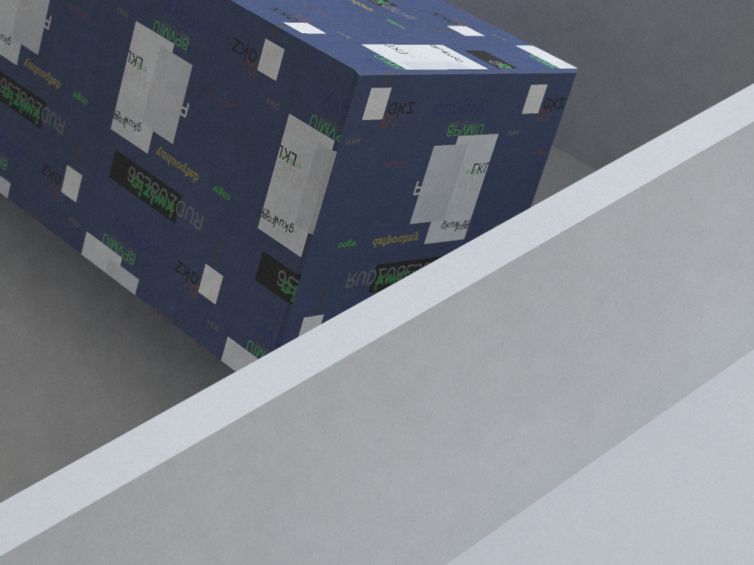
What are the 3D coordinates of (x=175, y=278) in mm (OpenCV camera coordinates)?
(-45, -1, 380)

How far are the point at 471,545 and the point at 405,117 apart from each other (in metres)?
0.094

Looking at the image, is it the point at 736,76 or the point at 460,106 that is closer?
the point at 460,106

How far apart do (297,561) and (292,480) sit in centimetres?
2.2

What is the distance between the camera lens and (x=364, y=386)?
12.26 inches

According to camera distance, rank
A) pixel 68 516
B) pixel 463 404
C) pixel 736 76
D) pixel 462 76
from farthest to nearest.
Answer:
pixel 736 76 → pixel 462 76 → pixel 463 404 → pixel 68 516

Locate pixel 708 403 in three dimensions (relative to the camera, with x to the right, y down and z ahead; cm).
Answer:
(8.0, 2.9, 40.8)

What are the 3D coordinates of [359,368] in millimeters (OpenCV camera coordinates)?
(-3, 16, 308)

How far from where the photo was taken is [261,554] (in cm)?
31.3

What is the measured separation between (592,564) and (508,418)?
1.55 inches

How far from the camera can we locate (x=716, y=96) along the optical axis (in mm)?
438

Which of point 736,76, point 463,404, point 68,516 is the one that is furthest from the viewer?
point 736,76

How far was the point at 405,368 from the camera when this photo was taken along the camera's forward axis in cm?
31.8

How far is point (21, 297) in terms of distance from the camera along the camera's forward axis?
43.2 centimetres

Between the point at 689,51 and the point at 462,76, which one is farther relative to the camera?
the point at 689,51

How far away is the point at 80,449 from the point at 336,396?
102 millimetres

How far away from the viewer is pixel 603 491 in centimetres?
38.4

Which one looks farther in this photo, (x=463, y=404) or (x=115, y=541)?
(x=463, y=404)

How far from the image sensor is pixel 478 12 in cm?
49.3

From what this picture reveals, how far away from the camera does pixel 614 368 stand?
37.7 cm

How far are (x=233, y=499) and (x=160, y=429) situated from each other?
0.071ft

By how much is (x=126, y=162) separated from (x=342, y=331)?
101 millimetres

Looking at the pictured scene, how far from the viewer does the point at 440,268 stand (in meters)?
0.324
